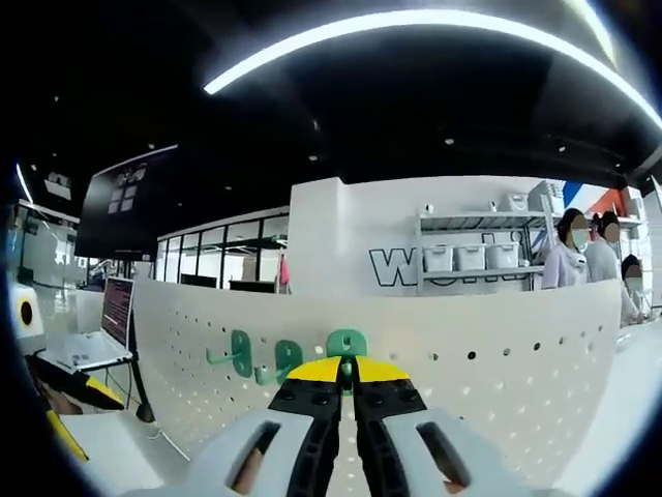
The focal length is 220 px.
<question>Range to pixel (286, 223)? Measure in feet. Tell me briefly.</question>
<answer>The camera is 12 ft from pixel (286, 223).</answer>
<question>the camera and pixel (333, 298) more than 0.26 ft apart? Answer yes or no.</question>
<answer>Yes.</answer>
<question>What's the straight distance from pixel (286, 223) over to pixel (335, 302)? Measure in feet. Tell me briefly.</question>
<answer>Estimated: 12 ft.</answer>
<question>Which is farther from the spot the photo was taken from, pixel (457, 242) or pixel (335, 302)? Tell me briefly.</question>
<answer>It's pixel (457, 242).</answer>
